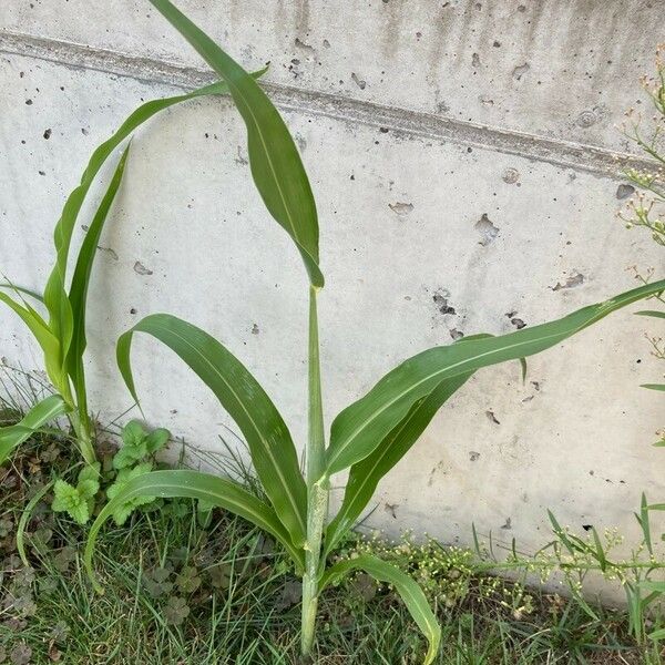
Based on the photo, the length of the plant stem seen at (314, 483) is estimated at 34.0 cm.
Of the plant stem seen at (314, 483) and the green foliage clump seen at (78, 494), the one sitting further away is the green foliage clump.
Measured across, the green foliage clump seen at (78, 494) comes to 5.1 cm.
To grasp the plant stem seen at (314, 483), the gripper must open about 1.9 cm.
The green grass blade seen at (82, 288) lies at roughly 118.7 cm from the camera.
